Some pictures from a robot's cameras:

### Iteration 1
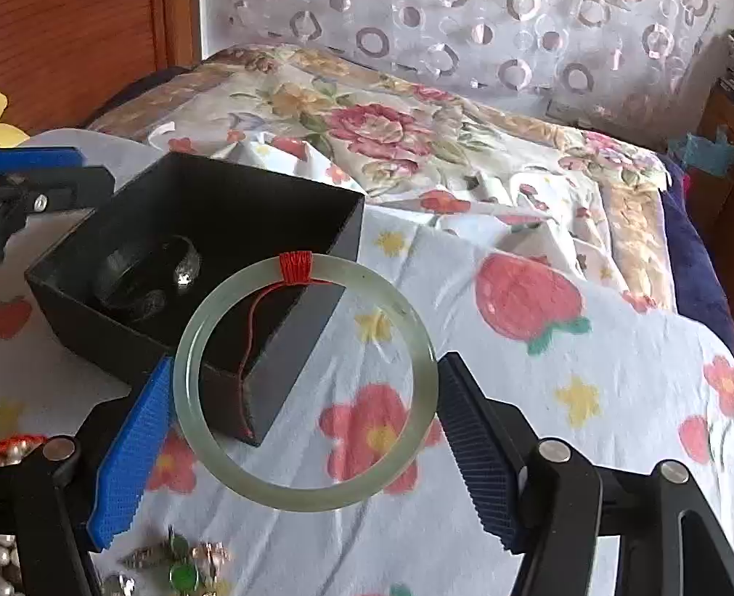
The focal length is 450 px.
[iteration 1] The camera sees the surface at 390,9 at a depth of 1.7 m.

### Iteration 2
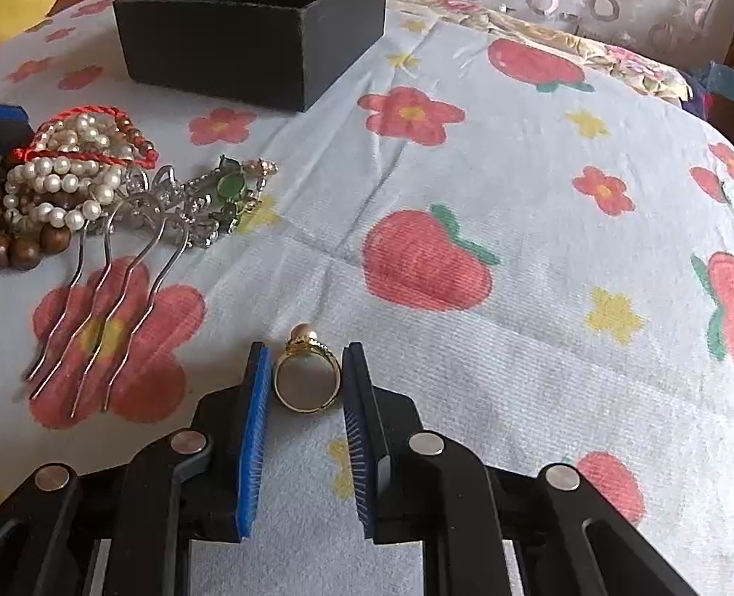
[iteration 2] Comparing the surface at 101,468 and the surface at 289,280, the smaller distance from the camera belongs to the surface at 101,468.
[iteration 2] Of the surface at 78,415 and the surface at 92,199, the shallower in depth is the surface at 78,415.
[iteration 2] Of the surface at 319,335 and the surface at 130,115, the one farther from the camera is the surface at 130,115.
